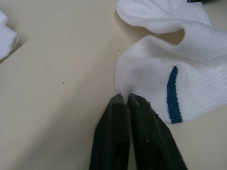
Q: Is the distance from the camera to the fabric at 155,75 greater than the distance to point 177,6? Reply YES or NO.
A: NO.
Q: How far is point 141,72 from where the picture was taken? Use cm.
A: It's about 10.3 cm away.
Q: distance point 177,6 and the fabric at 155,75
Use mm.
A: About 94 mm apart.
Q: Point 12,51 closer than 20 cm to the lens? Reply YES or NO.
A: YES.
